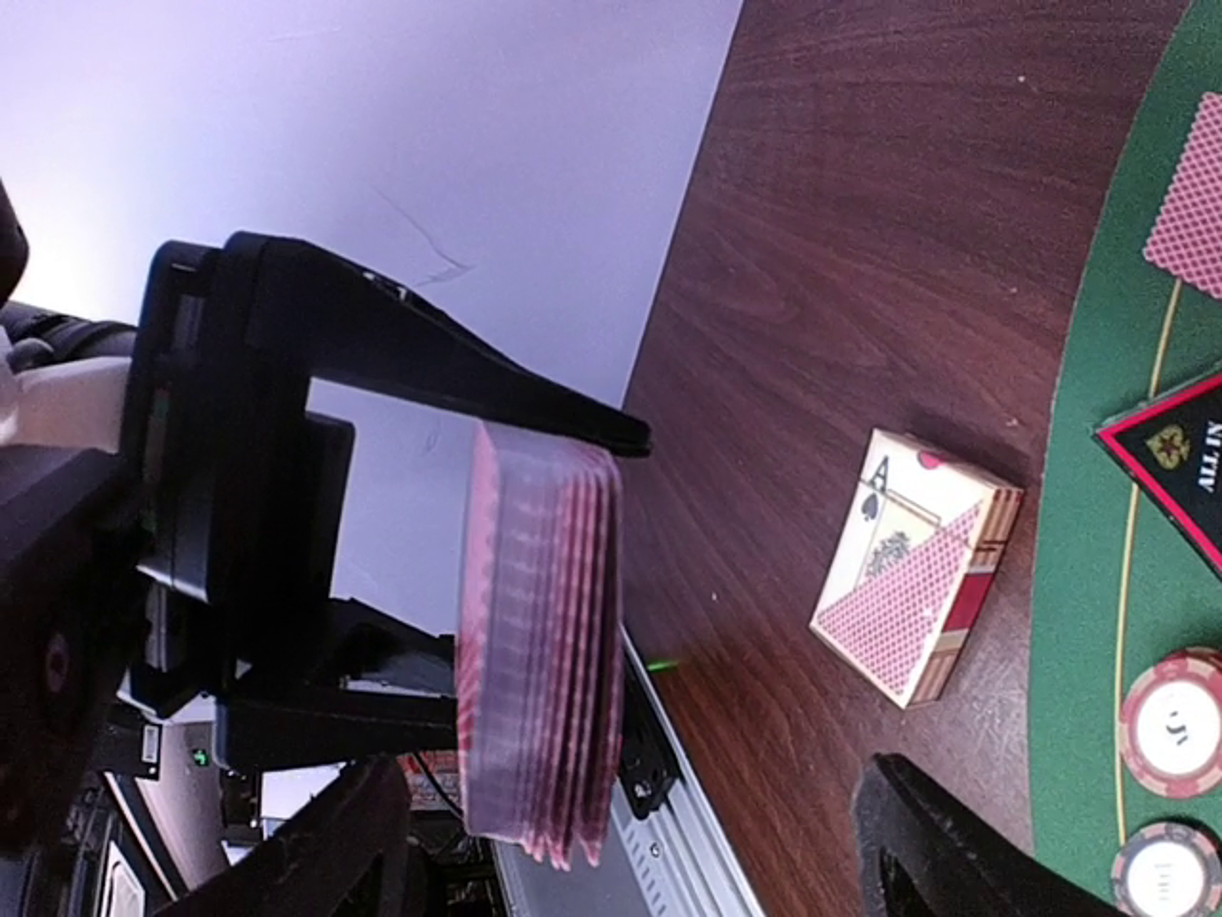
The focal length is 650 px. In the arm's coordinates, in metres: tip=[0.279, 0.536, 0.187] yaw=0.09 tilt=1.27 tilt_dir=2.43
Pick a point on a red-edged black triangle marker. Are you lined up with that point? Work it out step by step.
Red-edged black triangle marker: at (1165, 440)
Spot straight below the gripper: (631, 801)
Error right in the picture: about 0.038 m
Error up in the picture: about 0.069 m
Picture right, in the arm's axes = (cos(yaw), sin(yaw)) = (cos(0.09), sin(0.09)) = (0.996, 0.090)
Picture up, in the arm's axes = (-sin(yaw), cos(yaw)) = (-0.090, 0.996)
Move = error right * picture right + error up * picture up = 0.038 * (0.996, 0.090) + 0.069 * (-0.090, 0.996) = (0.032, 0.072) m
New position = tip + move = (0.279, 0.536) + (0.032, 0.072) = (0.311, 0.608) m
Length of the move = sqrt(0.032^2 + 0.072^2) = 0.079 m
Lined up (within 0.02 m)? 0.079 >= 0.02, so no
